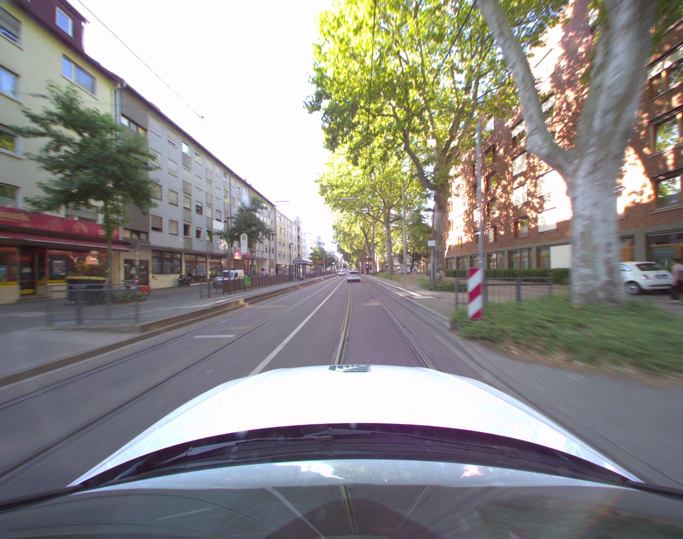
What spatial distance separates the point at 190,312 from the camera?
7788 mm

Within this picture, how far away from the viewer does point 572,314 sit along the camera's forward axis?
15.3 ft

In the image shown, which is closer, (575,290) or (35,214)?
(575,290)

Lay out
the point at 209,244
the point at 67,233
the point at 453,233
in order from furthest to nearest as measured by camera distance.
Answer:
1. the point at 453,233
2. the point at 209,244
3. the point at 67,233

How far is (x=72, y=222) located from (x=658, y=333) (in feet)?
75.6

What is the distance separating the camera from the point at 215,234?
89.1ft

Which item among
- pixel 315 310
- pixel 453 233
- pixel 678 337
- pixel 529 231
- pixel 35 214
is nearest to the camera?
pixel 678 337

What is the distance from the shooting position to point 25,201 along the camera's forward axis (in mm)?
13024

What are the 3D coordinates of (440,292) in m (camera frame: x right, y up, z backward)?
(4.91, -1.23, -13.24)

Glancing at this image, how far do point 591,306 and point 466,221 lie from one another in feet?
112

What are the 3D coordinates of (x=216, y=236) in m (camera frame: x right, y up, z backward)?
(-15.94, 3.83, -31.38)

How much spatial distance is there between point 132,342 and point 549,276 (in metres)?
9.40

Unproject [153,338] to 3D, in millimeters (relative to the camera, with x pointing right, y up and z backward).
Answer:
(-4363, -1580, -5791)

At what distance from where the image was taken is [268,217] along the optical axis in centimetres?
5063

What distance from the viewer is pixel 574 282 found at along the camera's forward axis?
5526mm

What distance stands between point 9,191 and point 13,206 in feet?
4.47

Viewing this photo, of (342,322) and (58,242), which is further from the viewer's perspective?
(58,242)

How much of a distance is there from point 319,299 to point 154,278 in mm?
16767

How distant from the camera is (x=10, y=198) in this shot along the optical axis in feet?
43.5

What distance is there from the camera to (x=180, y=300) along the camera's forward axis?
13045 mm

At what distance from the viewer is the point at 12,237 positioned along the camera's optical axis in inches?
452

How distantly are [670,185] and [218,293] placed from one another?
24.8 meters

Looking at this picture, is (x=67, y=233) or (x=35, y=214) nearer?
(x=35, y=214)
